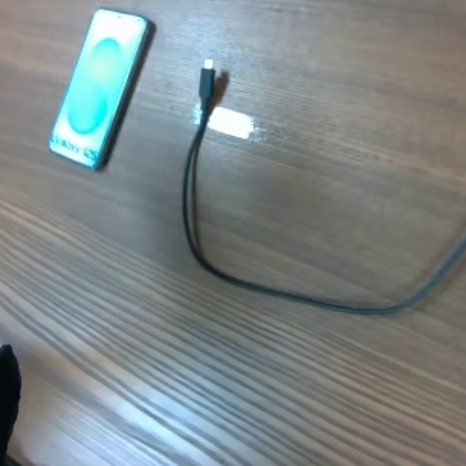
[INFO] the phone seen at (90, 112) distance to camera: 45.3cm
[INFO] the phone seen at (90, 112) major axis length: 14.1cm
